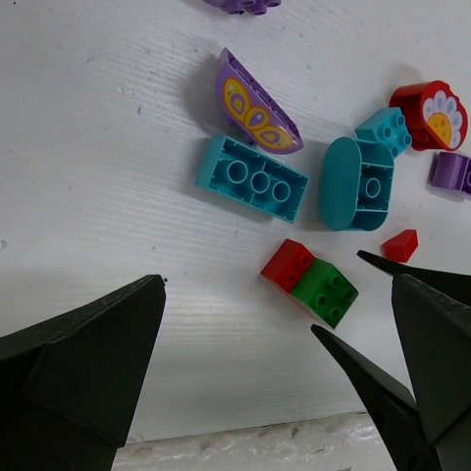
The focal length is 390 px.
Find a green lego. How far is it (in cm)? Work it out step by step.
Pixel: (323, 288)
Endpoints: (304, 274), (347, 308)
Apparent span = sqrt((347 - 304)**2 + (308 - 274)**2) = 55 px
Physical span ~ 3.8 cm
Depth = focal length * physical span / apparent span = 390 * 3.8 / 55 = 26.9 cm
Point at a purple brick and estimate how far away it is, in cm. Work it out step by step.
Pixel: (458, 174)
Endpoints: (452, 191), (464, 156)
Apparent span = sqrt((464 - 452)**2 + (191 - 156)**2) = 37 px
Physical span ~ 3.2 cm
Depth = focal length * physical span / apparent span = 390 * 3.2 / 37 = 33.7 cm
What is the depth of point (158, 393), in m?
0.242
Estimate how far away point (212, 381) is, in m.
0.262
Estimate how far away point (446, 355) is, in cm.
9.9
